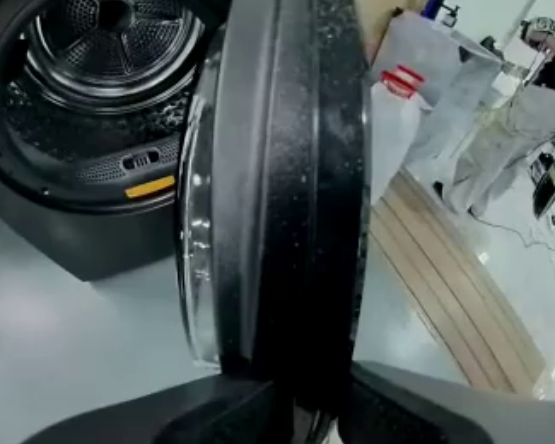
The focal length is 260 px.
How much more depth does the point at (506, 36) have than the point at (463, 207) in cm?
Taking the point at (463, 207) as the reference, the point at (506, 36) is farther away by 45.4 cm.
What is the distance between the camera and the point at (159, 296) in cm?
The distance from the camera to the point at (159, 296) is 68.5 cm.
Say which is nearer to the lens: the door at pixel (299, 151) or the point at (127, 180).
The nearer to the camera, of the door at pixel (299, 151) and the point at (127, 180), is the door at pixel (299, 151).
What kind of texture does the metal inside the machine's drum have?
The metal inside the drum is covered in a pattern of small dots or holes.
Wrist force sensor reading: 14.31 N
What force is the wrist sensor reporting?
The wrist sensor is reporting a force of 14.31 N.
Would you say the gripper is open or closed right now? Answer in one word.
Closed
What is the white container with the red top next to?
It is next to the long wooden-looking boards on the floor.
